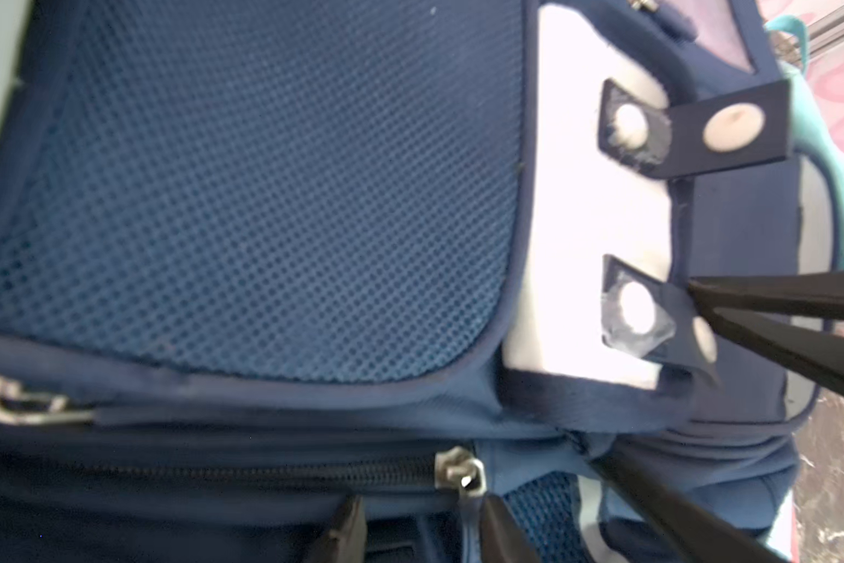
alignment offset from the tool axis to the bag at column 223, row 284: left: 3.1 cm and up: 6.4 cm
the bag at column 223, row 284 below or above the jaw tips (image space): above
